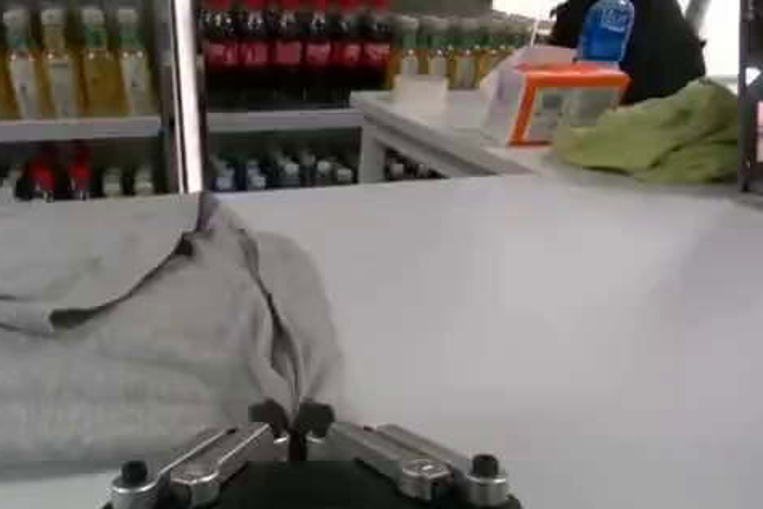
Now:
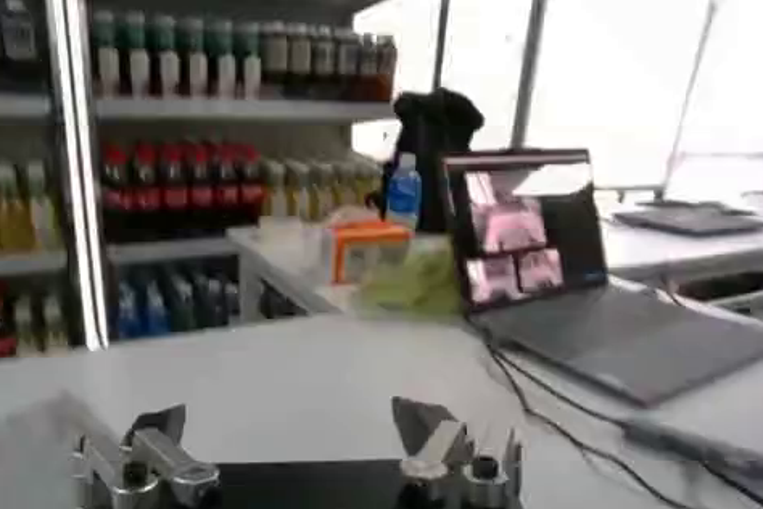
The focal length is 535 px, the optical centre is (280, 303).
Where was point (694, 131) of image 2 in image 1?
out of view
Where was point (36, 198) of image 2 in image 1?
[127, 47]
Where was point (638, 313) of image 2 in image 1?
out of view
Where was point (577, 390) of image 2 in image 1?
out of view
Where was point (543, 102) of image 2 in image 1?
out of view
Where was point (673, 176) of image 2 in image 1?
out of view
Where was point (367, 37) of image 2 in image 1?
out of view
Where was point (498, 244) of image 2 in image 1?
out of view
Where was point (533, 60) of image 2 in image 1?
out of view
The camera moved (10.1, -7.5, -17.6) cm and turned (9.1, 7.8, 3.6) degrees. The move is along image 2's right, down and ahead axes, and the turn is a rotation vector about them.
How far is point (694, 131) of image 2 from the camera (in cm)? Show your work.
Match in image 1: out of view, so can't triangulate
Depth by eye ≈ 282.9 cm
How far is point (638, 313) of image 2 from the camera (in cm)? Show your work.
Match in image 1: out of view, so can't triangulate
Depth by eye ≈ 80.6 cm
